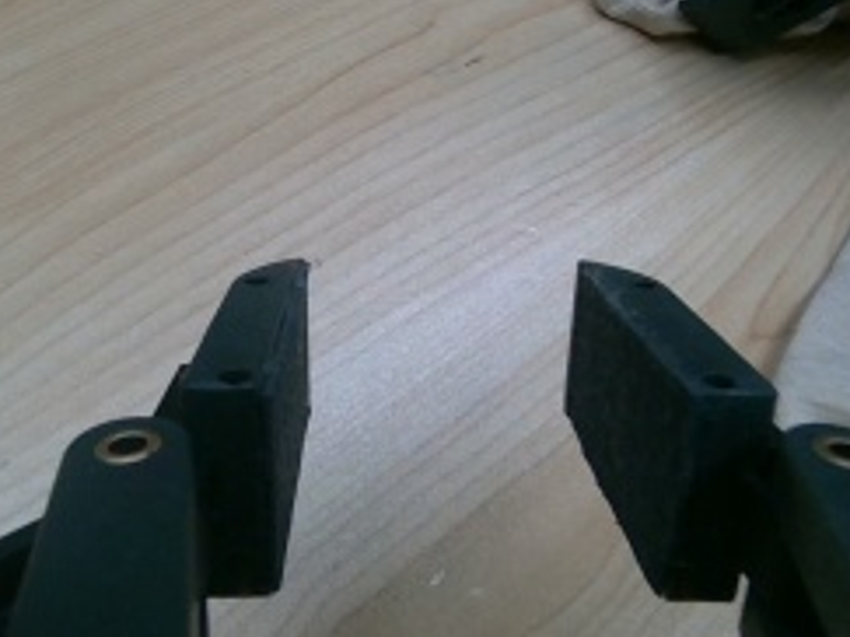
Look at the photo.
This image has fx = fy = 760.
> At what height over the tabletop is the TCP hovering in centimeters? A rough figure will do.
5 cm.
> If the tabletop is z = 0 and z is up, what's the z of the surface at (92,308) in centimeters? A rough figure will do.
0 cm.
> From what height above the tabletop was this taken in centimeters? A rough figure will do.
14 cm.
